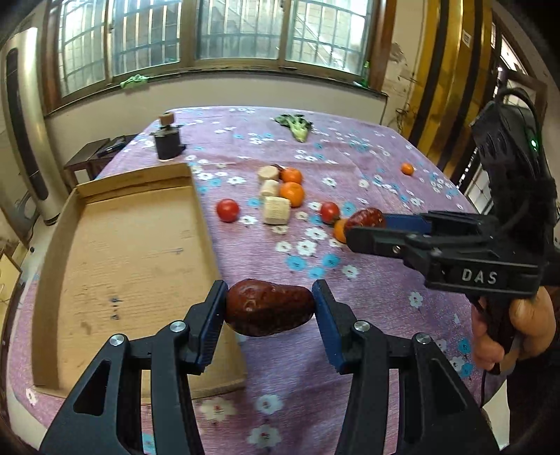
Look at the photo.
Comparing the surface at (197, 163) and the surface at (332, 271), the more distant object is the surface at (197, 163).
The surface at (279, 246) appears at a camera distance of 25 cm.
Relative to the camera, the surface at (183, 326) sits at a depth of 8 cm.
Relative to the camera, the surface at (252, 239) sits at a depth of 26 cm.
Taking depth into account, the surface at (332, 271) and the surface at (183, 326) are 19 cm apart.
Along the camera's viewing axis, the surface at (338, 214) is 28 cm out.
